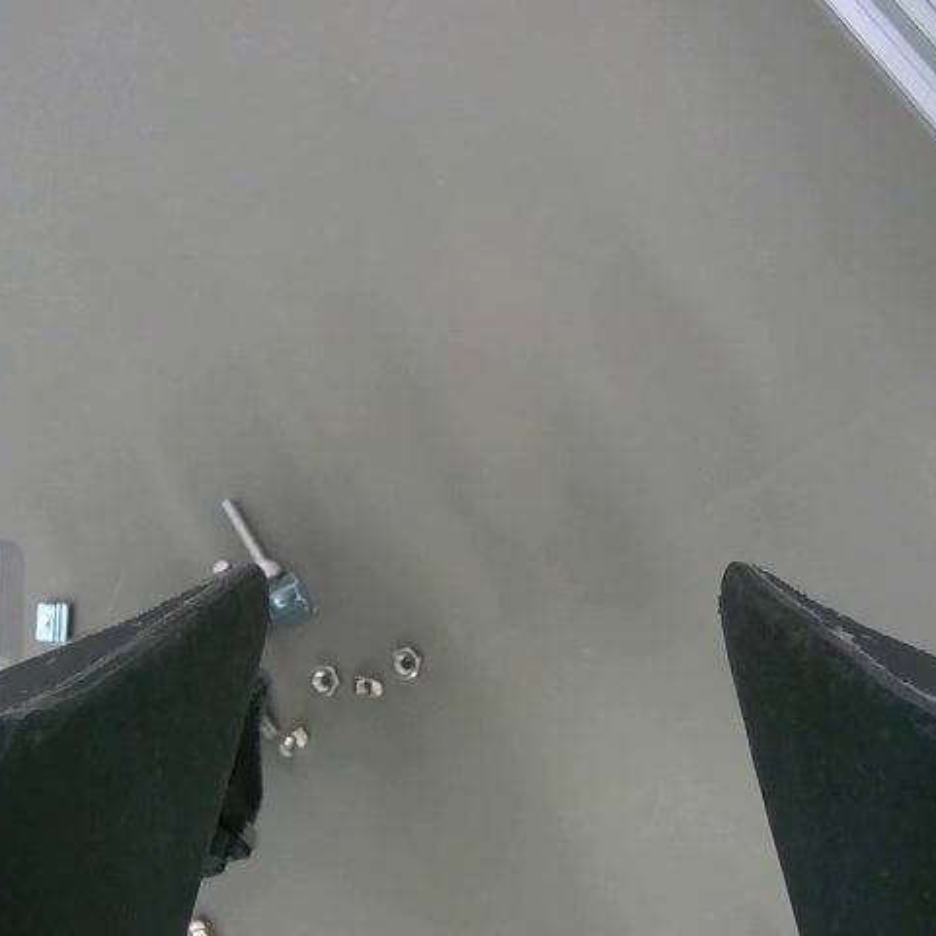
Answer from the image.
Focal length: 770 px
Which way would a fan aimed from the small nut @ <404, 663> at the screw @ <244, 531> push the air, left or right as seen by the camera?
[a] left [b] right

[a]

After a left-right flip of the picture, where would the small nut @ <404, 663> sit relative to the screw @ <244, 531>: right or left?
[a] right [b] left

[b]

